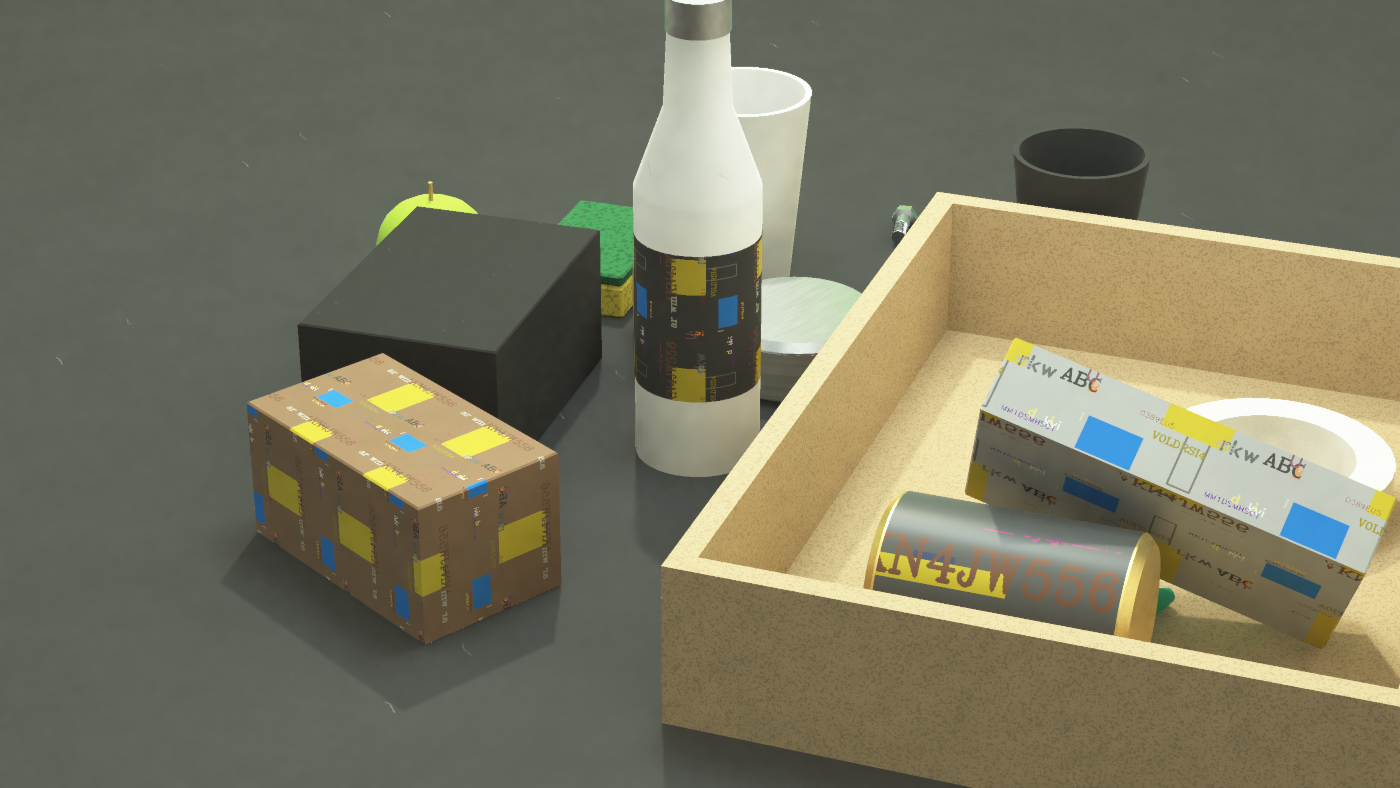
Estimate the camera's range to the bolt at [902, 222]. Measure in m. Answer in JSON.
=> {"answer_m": 1.60}
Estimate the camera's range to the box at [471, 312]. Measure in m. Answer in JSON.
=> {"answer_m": 1.35}
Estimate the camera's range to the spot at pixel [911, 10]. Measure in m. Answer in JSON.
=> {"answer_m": 1.94}
